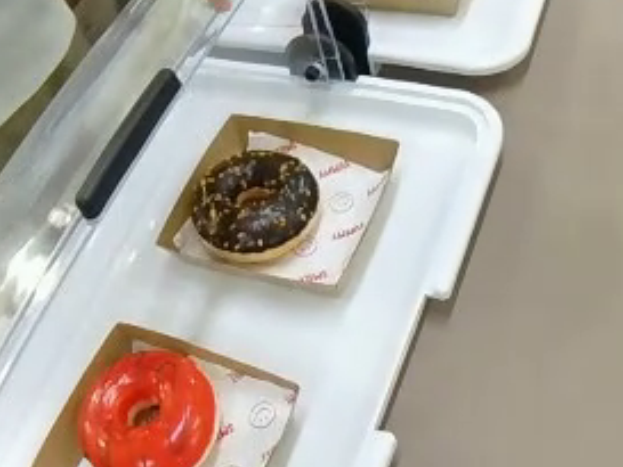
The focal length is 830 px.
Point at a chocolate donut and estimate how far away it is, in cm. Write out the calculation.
Location: (256, 199)
Edge pixels: (195, 207), (316, 207)
Apparent size = 316 - 195 = 121 px
Real size ≈ 8.7 cm
Depth = focal length · real size / apparent size = 830 · 8.7 / 121 = 59.7 cm
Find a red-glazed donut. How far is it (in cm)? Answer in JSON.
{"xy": [151, 418], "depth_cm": 50.0}
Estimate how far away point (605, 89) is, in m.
0.647
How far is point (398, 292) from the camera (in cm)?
55.9
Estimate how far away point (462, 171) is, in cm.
60.8
